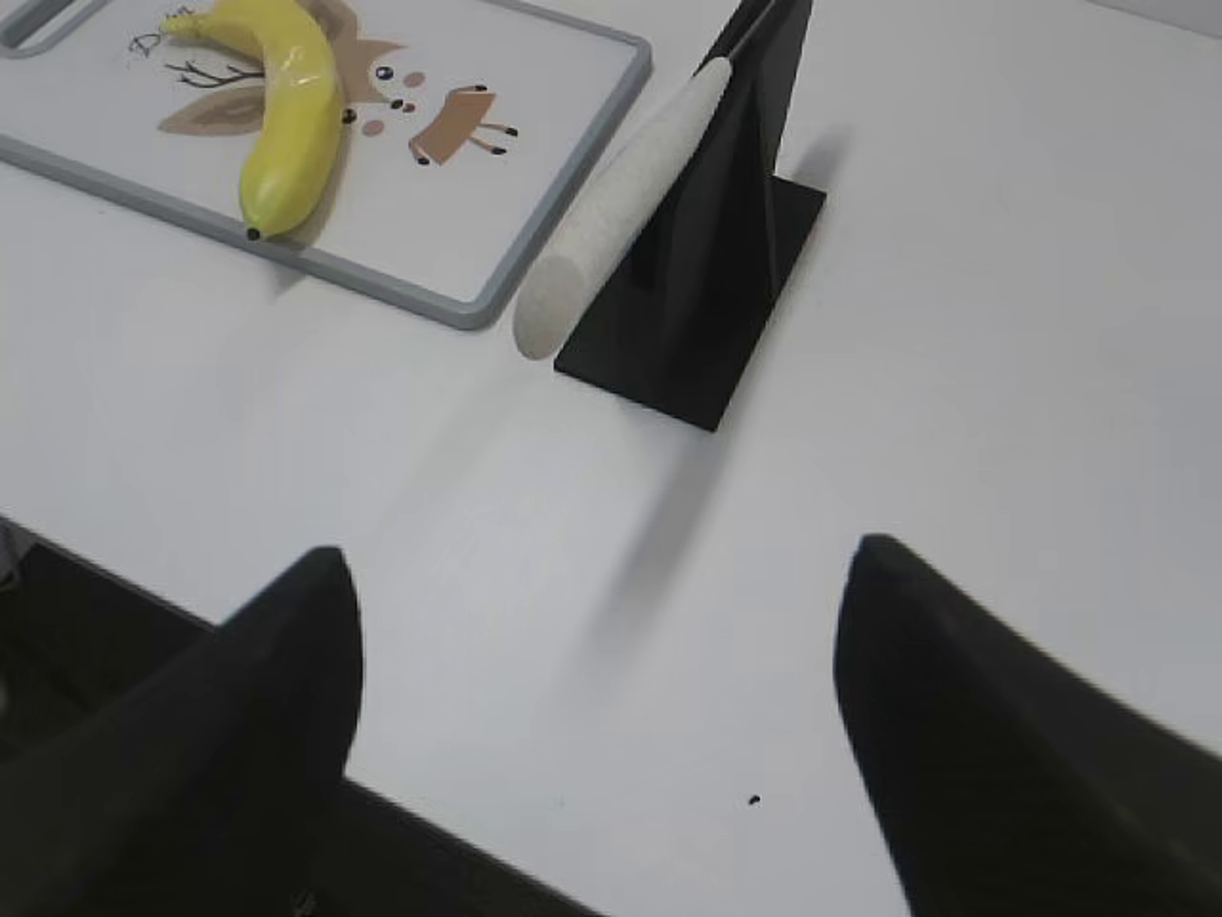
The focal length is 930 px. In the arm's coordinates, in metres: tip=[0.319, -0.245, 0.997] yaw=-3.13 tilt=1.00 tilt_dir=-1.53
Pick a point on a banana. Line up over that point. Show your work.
Banana: pixel (287, 172)
Spot straight below the gripper: (625, 869)
Gap right in the picture ≈ -0.146 m
Gap up in the picture ≈ 0.286 m
Picture right, in the arm's axes = (cos(yaw), sin(yaw)) = (cos(-3.13), sin(-3.13)) = (-1.000, -0.012)
Picture up, in the arm's axes = (-sin(yaw), cos(yaw)) = (0.012, -1.000)
Move = gap right × picture right + gap up × picture up = -0.146 × (-1.000, -0.012) + 0.286 × (0.012, -1.000) = (0.149, -0.284) m
Target = tip + move = (0.319, -0.245) + (0.149, -0.284) = (0.468, -0.529) m
Distance to move = √(0.149² + (-0.284)²) = 0.321 m
Lined up to begin with (within 0.02 m)? 0.321 ≥ 0.02, so no
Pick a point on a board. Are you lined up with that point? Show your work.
Board: pixel (485, 104)
Spot straight below the gripper: (625, 869)
Gap right in the picture ≈ -0.065 m
Gap up in the picture ≈ 0.368 m
Picture right, in the arm's axes = (cos(yaw), sin(yaw)) = (cos(-3.13), sin(-3.13)) = (-1.000, -0.012)
Picture up, in the arm's axes = (-sin(yaw), cos(yaw)) = (0.012, -1.000)
Move = gap right × picture right + gap up × picture up = -0.065 × (-1.000, -0.012) + 0.368 × (0.012, -1.000) = (0.069, -0.367) m
Target = tip + move = (0.319, -0.245) + (0.069, -0.367) = (0.388, -0.612) m
Distance to move = √(0.069² + (-0.367)²) = 0.373 m
Lined up (within 0.02 m)? 0.373 ≥ 0.02, so no
